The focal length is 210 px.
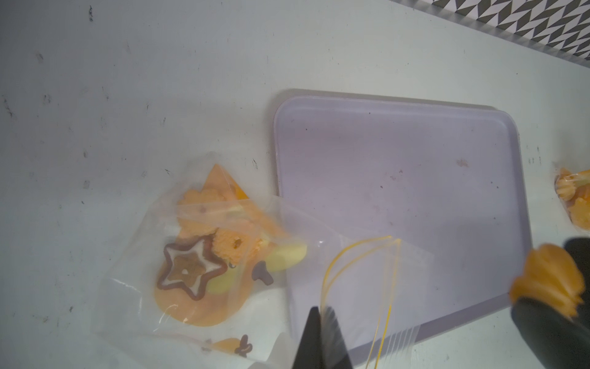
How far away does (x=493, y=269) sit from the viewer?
0.313 metres

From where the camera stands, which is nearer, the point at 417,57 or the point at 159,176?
the point at 159,176

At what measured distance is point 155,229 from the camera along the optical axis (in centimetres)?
18.1

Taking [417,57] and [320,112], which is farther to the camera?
[417,57]

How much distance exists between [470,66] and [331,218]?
0.353 metres

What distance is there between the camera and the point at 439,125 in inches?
12.11

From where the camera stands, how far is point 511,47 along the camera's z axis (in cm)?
38.8

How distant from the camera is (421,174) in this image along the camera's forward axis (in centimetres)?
28.6

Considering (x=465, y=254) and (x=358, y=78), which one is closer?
(x=358, y=78)

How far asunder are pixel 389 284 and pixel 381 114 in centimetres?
20.6

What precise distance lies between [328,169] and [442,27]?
1.026ft

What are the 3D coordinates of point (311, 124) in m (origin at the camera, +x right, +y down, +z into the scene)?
(0.002, -0.078, 0.240)

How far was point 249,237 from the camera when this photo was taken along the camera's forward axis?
0.632 feet

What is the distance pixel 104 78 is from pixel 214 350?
0.817 feet

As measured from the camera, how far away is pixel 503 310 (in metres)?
0.313

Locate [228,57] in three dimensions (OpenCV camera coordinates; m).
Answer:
(-0.086, -0.137, 0.218)

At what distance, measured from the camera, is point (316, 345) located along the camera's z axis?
0.228 ft

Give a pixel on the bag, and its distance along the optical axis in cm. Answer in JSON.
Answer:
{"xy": [134, 281], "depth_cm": 17.5}
